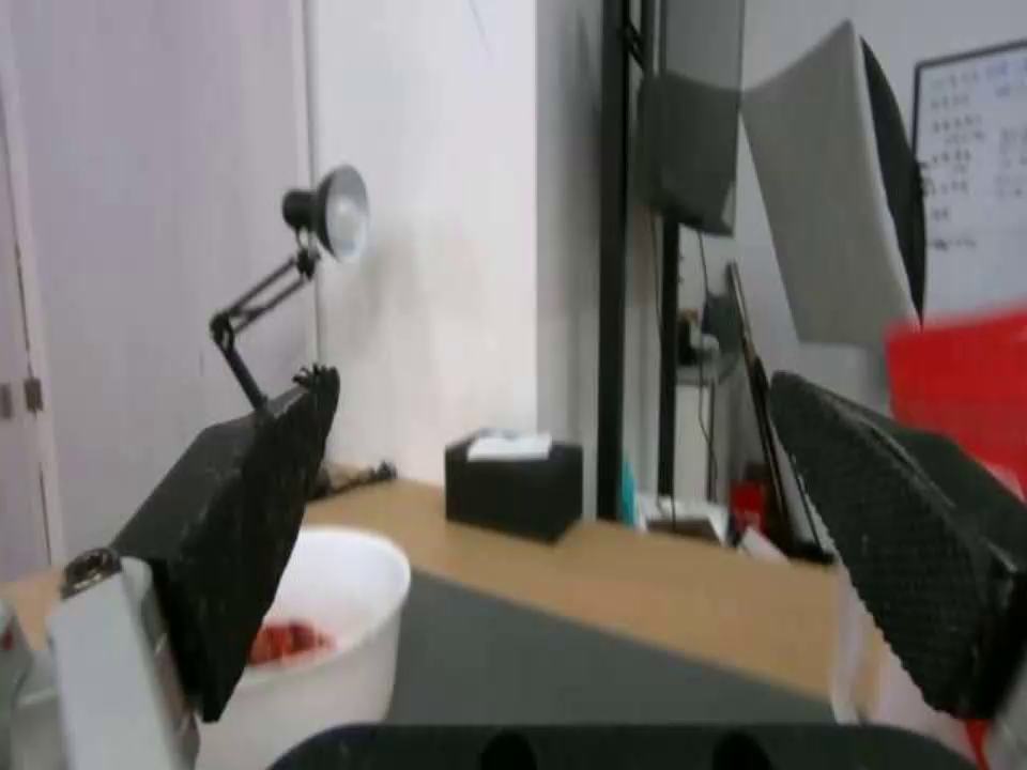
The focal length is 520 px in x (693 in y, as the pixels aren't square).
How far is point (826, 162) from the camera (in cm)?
150.7
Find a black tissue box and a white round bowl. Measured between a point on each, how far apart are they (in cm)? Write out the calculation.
Black tissue box: at (530, 498), depth ≈ 80.0 cm
White round bowl: at (343, 584), depth ≈ 56.0 cm
Difference across the image ≈ 20.8 cm
Depth difference = 80.0 − 56.0 = 24.0 cm
Distance = √(difference across the image² + depth difference²) = √(20.8² + 24.0²) = 31.8 cm
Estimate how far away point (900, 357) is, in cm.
21.8
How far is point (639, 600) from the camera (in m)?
0.652
